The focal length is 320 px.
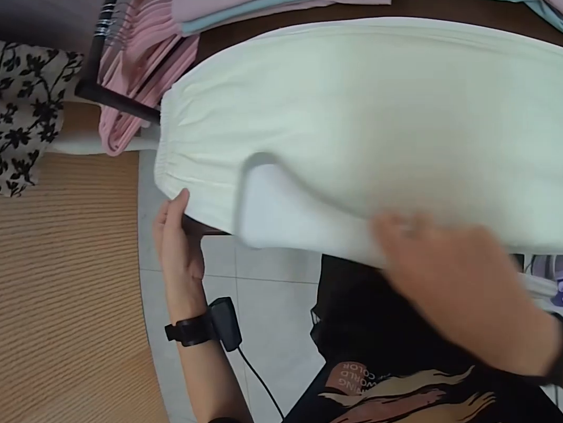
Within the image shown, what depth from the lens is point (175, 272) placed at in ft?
1.300

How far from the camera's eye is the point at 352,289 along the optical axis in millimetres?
502

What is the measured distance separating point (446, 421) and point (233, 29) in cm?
53.0

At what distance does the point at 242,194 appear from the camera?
35.3 centimetres

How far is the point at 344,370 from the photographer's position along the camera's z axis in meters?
0.323

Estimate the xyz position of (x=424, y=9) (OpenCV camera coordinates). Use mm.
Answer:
(154, -260, 316)

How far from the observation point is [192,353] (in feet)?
1.280

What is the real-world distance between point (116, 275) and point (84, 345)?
35.7 centimetres

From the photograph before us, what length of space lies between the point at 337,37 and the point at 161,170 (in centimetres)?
28.8

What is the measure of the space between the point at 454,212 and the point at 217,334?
335 millimetres

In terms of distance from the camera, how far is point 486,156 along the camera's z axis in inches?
11.33

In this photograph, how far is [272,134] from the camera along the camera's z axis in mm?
366

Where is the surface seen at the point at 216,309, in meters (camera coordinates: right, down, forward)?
(-0.090, 0.125, 0.409)

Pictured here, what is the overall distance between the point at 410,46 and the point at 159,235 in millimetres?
383

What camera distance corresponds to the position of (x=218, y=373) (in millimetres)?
389

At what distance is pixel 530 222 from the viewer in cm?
27.5

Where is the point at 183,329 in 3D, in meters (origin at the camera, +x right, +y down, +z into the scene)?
(-0.137, 0.149, 0.397)

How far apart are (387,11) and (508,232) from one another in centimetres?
30.4
